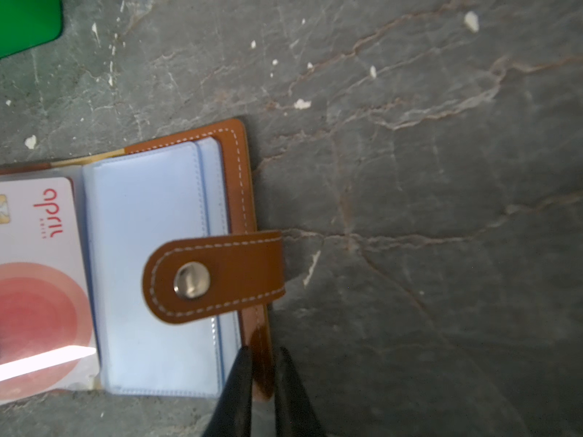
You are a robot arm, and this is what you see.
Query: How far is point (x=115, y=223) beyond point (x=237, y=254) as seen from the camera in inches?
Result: 1.0 inches.
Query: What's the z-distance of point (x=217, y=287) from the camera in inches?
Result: 2.7 inches.
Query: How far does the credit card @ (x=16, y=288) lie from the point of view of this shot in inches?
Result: 3.4 inches.
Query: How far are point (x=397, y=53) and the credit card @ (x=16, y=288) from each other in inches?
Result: 6.6 inches.
